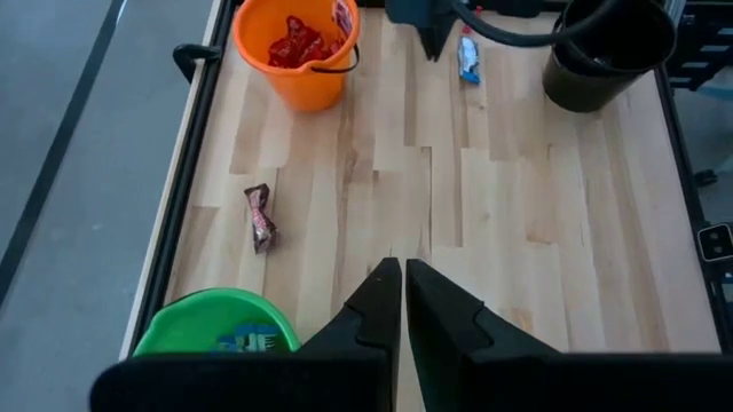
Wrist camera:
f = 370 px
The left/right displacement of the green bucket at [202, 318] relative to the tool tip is 8 inches to the left.
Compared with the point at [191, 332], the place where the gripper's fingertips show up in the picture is higher.
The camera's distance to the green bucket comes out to 16 inches.
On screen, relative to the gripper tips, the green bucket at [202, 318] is lower.
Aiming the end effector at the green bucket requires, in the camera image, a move down.
